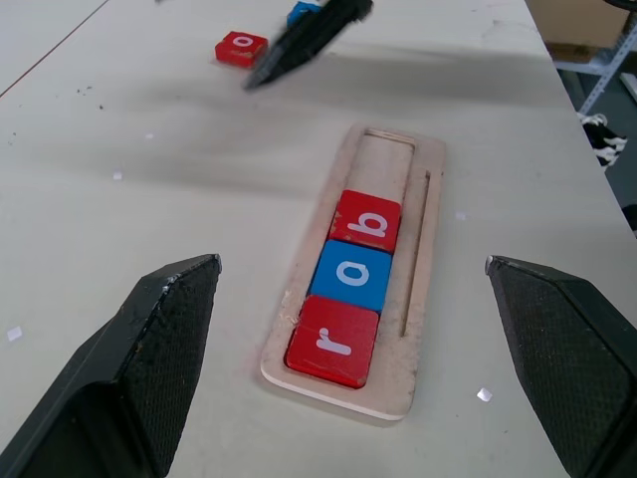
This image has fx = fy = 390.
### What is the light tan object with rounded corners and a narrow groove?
It is a wooden tray that holds letter tiles.

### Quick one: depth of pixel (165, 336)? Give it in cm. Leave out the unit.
7.1

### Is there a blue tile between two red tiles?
Yes, a blue tile sits between two red ones in the wooden tray.

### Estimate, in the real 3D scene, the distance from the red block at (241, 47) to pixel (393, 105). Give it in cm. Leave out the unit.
11.8

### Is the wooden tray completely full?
No, one end is empty.

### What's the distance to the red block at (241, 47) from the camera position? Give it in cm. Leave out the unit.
28.0

